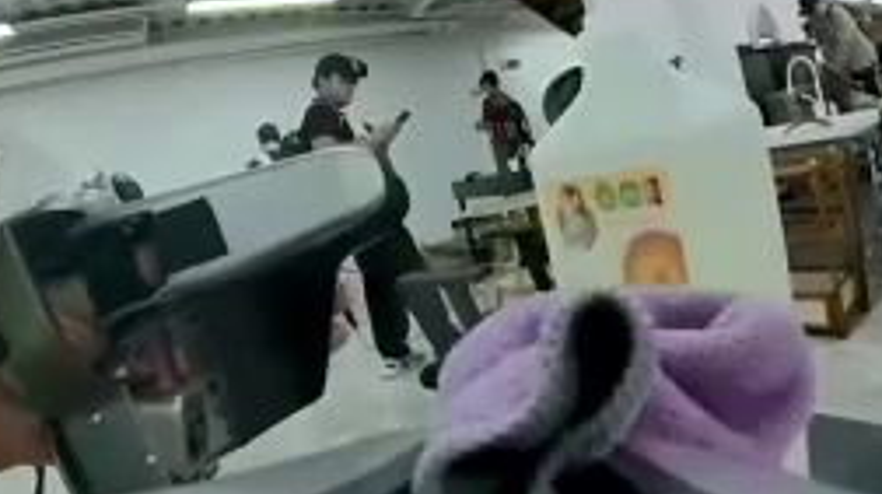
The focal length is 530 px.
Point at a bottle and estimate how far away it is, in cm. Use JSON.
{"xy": [652, 173], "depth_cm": 22.0}
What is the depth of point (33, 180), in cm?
345.8
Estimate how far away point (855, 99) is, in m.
2.77
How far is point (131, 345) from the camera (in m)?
0.15
